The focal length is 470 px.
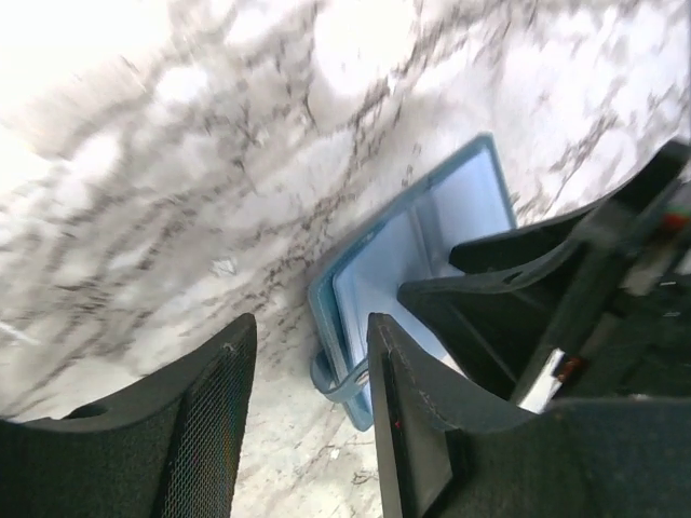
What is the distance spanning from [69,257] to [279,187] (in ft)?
0.281

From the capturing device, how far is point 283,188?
204 millimetres

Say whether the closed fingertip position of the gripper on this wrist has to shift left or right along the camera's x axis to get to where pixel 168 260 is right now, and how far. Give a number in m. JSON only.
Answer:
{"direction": "left", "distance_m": 0.057}

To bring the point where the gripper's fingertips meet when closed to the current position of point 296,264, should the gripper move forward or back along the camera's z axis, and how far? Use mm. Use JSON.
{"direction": "forward", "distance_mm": 66}

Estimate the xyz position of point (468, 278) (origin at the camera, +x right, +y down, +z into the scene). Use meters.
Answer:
(0.054, 0.009, 0.208)

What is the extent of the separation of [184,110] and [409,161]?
12.0 cm

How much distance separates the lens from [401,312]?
251 mm

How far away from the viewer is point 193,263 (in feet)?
0.606

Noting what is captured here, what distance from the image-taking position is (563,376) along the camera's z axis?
0.615 feet

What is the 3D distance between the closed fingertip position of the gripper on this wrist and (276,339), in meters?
0.071

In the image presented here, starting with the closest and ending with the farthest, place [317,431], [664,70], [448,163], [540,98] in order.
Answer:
[317,431], [448,163], [540,98], [664,70]

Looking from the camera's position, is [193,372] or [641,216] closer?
[193,372]

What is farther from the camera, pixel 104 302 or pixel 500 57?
pixel 500 57

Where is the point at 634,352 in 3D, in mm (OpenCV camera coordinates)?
(97, 32, 159)

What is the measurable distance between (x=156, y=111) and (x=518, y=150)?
229 mm

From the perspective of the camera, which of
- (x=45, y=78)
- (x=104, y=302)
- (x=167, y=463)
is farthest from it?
(x=104, y=302)

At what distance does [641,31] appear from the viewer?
1.264 ft

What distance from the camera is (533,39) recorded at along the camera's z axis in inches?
11.73

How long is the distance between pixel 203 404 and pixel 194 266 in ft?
0.355

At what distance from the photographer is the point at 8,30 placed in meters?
0.138

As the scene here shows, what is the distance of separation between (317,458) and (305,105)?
175mm

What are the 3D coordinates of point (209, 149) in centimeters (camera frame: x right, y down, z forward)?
(-5.3, -4.3, 18.2)

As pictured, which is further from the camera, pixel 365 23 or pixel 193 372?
pixel 365 23

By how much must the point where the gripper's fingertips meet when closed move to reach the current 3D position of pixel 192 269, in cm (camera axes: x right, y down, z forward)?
(-5.0, -1.6, 3.6)

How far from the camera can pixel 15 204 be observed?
5.72 inches

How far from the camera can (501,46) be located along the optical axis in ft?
0.917

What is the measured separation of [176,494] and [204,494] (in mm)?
17
